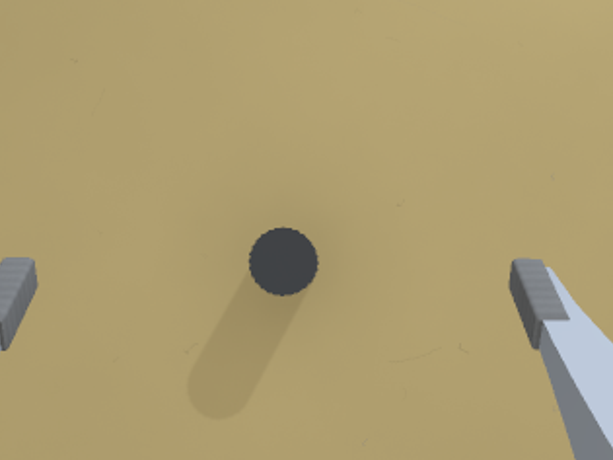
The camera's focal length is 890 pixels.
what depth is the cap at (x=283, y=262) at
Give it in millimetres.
approx. 273 mm
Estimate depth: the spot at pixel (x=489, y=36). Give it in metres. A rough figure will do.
approx. 0.31 m
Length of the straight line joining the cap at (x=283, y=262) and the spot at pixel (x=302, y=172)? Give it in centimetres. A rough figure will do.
approx. 4 cm
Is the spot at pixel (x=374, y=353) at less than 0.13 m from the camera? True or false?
false
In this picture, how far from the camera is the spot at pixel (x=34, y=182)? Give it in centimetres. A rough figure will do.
approx. 31 cm
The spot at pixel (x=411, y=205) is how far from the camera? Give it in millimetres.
approx. 303 mm
